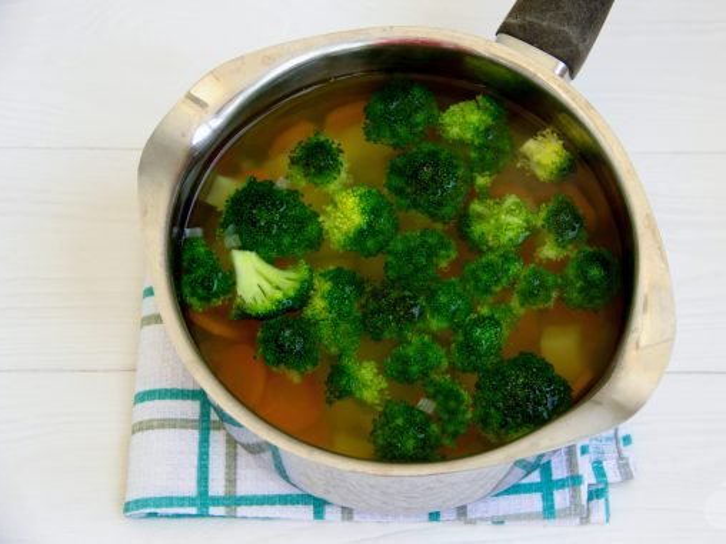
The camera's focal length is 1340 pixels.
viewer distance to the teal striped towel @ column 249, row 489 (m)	0.593
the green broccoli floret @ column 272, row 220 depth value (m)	0.557
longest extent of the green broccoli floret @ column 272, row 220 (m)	0.042
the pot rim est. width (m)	0.216
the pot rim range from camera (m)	0.517
